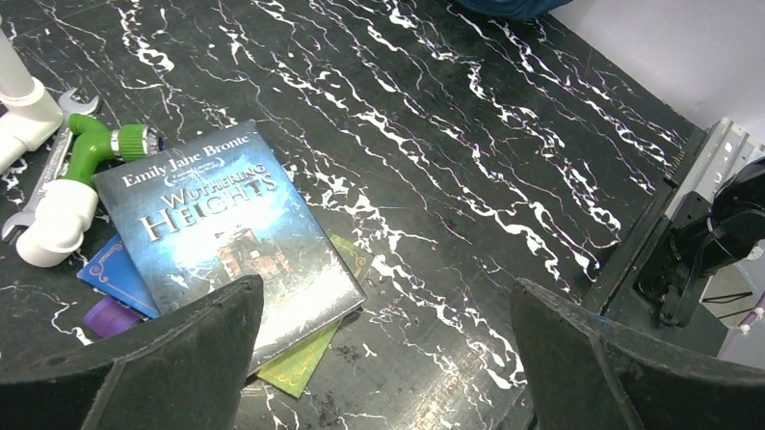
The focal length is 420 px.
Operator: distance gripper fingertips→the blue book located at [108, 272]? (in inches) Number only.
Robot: 12.0
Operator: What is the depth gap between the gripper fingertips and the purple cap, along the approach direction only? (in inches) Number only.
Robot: 3.0
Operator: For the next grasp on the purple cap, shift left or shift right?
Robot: left
